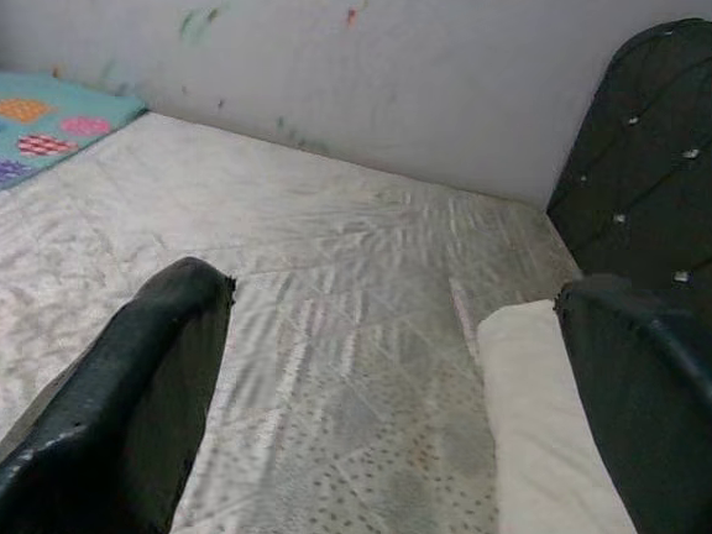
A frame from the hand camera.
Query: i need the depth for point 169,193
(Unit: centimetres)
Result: 108.4 cm
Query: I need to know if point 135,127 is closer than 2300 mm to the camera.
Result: yes
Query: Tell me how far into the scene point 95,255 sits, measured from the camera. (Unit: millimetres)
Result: 841 mm
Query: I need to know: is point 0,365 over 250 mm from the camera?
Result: yes
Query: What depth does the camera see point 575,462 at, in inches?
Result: 19.8 in
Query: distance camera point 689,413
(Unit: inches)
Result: 2.6 in
